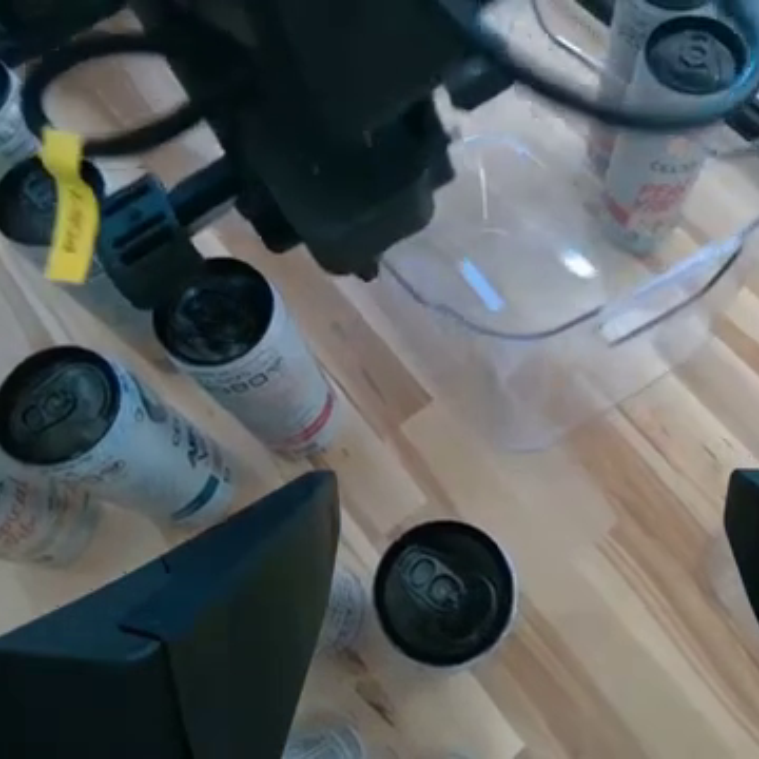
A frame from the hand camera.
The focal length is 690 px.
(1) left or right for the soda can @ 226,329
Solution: Easy: left.
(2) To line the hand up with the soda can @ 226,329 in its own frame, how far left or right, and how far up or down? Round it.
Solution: To line the gripper up with the soda can @ 226,329 in its own frame, it should move 12 cm left and 3 cm down.
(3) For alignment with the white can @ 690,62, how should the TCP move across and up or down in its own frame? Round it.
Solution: The gripper should go 10 cm right and 9 cm up.
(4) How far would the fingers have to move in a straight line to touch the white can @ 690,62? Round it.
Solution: The white can @ 690,62 is 33 cm away.
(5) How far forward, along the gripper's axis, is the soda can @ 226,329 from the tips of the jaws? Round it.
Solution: 20 cm from the fingertips.
